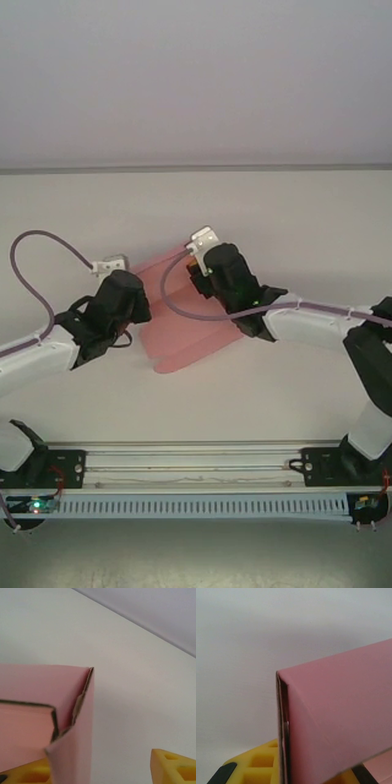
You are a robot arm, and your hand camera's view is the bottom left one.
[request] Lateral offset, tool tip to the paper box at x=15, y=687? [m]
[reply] Left by 0.156m
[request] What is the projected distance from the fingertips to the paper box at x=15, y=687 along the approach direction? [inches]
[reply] Roughly 6.6in
